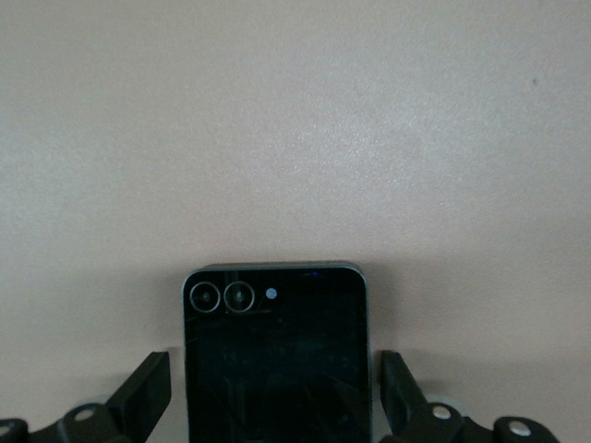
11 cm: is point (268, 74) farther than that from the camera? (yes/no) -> Yes
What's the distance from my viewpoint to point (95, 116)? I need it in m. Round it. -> About 0.15 m
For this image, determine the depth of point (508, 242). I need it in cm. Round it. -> About 14 cm
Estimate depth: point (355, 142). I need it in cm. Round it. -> About 14 cm
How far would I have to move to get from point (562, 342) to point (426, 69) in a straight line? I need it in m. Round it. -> About 0.12 m
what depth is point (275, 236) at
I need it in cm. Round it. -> About 15 cm
